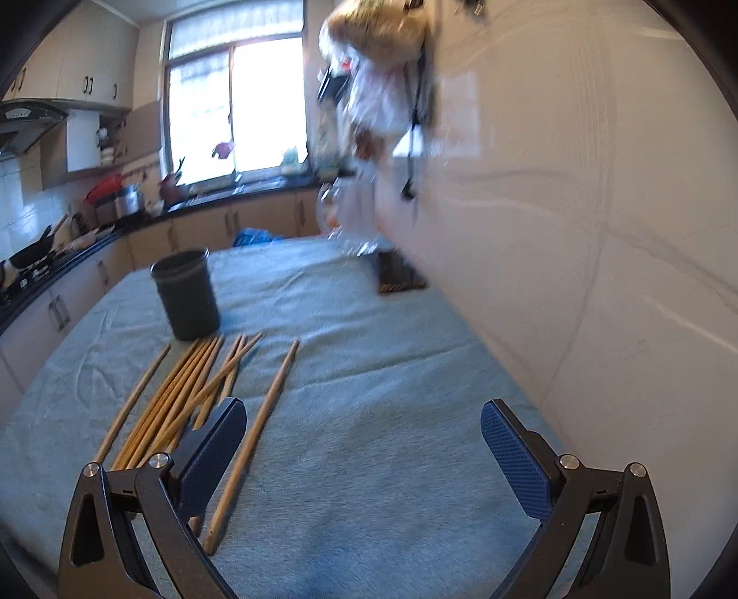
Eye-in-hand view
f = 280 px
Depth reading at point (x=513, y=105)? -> About 284 millimeters.
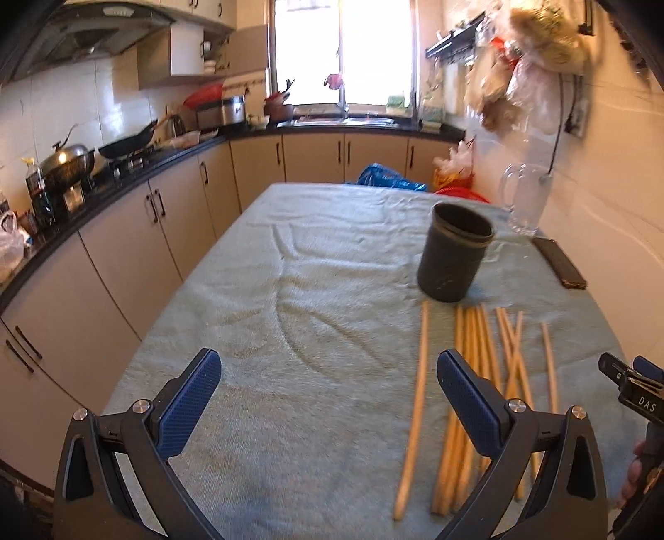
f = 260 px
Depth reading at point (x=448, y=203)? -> About 285 millimeters.
